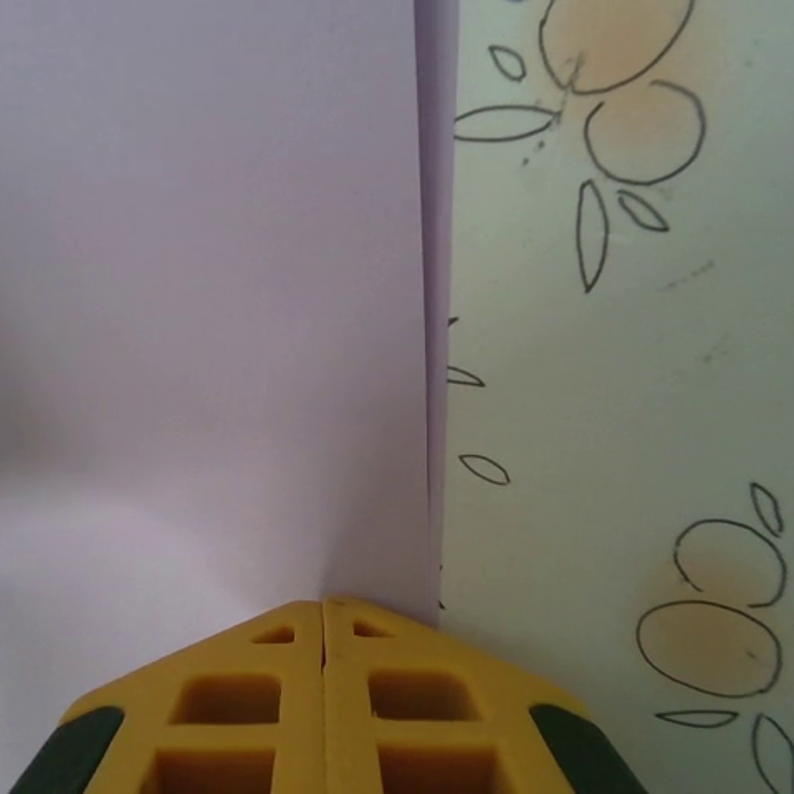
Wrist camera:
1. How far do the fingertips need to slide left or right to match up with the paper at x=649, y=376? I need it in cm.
Right: 3.1 cm.
